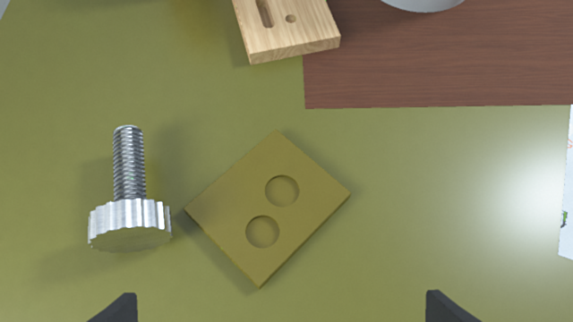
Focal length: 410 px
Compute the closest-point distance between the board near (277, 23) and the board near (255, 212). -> Around 70 mm.
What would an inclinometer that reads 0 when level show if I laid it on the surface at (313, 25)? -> Around 0°.
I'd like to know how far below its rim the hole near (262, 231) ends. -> Around 4 mm.
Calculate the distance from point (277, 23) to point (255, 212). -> Around 166 mm.
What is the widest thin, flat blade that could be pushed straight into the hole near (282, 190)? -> Around 24 mm.
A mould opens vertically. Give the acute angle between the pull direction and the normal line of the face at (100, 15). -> Around 0°.
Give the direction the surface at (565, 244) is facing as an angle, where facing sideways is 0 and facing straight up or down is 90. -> Around 90°.
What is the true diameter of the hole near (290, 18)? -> Around 10 mm.
